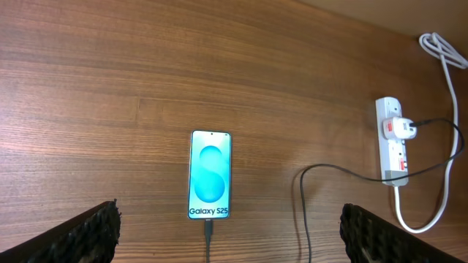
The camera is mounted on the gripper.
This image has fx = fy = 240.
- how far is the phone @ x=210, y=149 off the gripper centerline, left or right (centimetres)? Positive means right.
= -4.1
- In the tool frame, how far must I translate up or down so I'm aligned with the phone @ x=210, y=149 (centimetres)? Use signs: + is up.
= -13.4
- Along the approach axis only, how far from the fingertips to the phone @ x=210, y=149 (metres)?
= 0.282
